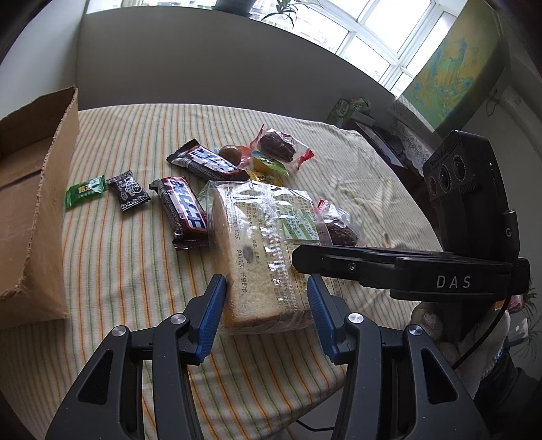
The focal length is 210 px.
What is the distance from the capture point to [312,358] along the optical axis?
137 mm

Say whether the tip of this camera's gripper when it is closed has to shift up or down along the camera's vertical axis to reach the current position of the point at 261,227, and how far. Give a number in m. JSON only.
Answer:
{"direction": "up", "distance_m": 0.033}

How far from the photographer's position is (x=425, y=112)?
102.4cm

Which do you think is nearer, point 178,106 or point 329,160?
point 178,106

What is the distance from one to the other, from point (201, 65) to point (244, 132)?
48.8 cm

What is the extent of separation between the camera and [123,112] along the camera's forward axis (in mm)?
215

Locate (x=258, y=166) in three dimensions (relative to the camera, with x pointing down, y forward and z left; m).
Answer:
(-0.066, 0.233, 0.009)

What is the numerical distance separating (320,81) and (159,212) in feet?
2.877

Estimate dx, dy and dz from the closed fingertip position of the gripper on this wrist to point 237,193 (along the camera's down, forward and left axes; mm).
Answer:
(-57, 18, 21)

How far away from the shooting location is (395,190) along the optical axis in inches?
14.53

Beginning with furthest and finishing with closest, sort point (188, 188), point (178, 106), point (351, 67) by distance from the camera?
point (351, 67)
point (178, 106)
point (188, 188)

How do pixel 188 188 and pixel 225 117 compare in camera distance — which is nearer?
pixel 188 188

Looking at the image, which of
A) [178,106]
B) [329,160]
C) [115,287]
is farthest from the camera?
[329,160]

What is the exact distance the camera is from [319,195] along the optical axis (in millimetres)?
261

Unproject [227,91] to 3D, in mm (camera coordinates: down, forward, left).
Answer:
(-485, 638, 142)

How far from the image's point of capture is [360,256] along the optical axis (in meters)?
0.109

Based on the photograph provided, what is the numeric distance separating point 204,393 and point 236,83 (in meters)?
0.815

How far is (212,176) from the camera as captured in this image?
0.187m

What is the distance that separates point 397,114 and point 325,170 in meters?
1.158

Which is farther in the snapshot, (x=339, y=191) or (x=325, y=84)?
(x=325, y=84)

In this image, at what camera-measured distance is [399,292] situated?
2.94 inches

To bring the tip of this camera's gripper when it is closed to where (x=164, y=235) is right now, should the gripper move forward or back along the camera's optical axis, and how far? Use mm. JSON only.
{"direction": "forward", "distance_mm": 21}

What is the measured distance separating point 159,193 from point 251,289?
0.113 m

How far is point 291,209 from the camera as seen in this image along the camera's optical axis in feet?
0.520

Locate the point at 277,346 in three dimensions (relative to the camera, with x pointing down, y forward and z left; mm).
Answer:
(90, 134, -8)

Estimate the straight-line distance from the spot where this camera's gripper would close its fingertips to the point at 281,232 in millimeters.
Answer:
33

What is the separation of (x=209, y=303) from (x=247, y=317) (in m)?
0.024
